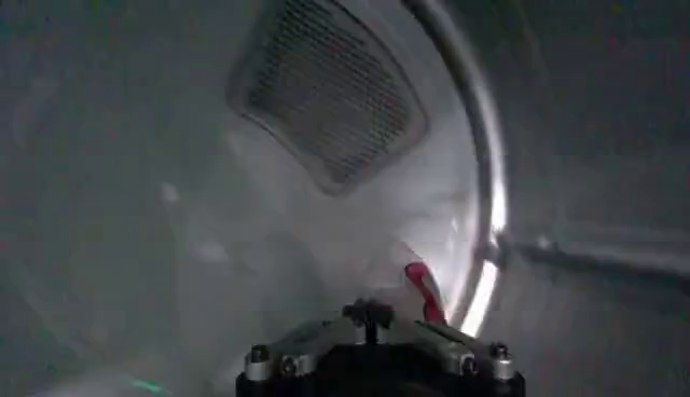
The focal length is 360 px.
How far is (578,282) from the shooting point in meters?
0.38

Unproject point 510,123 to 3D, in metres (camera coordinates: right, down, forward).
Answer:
(0.195, -0.094, 0.420)

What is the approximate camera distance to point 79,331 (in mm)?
377

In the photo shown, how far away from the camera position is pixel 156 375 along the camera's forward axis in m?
0.40

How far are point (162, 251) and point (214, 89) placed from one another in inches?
7.55

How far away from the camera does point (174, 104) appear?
0.39 meters

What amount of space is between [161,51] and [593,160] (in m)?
0.46

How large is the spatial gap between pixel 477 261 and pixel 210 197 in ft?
1.11

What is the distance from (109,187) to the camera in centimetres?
37.7

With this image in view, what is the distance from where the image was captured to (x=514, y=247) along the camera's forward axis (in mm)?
432

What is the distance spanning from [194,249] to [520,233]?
386 mm

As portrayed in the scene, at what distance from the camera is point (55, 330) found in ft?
1.21

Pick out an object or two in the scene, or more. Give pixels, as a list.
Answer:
- mesh vent (330, 98)

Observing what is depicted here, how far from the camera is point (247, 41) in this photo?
396 millimetres

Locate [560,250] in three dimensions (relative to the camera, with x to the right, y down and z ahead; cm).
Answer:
(23.6, 5.2, 39.0)
